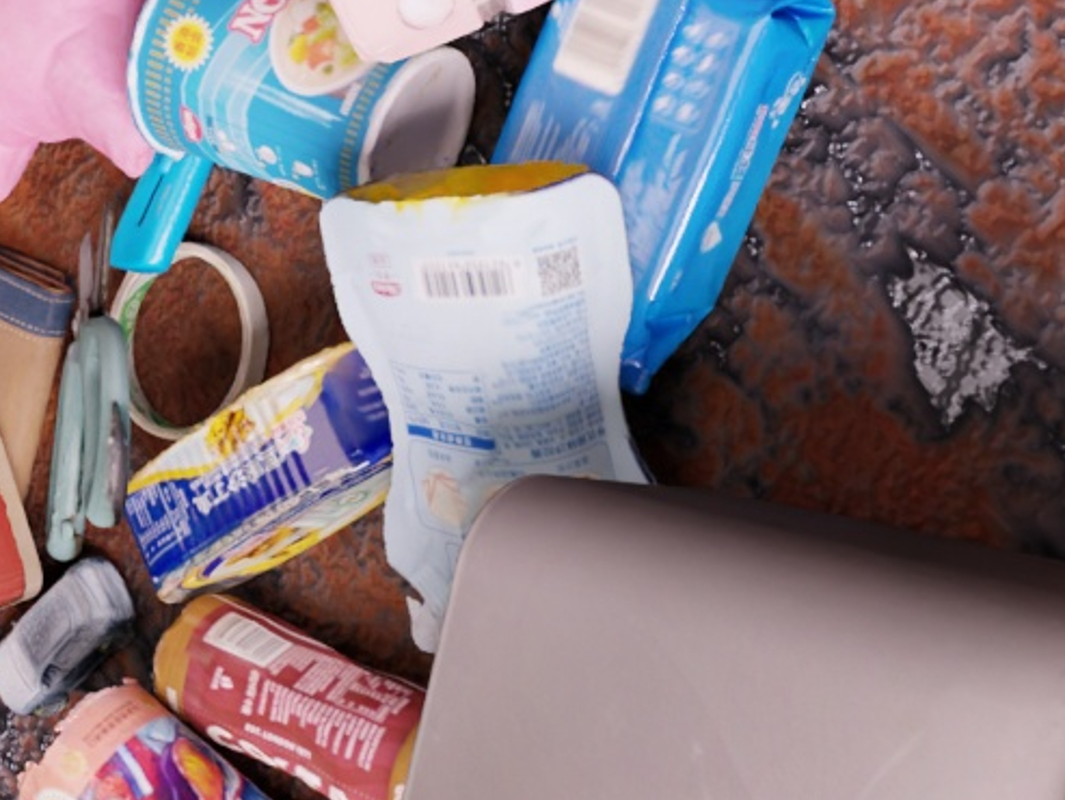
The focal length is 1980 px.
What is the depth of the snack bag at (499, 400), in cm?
70.0
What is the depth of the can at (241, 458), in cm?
79.1
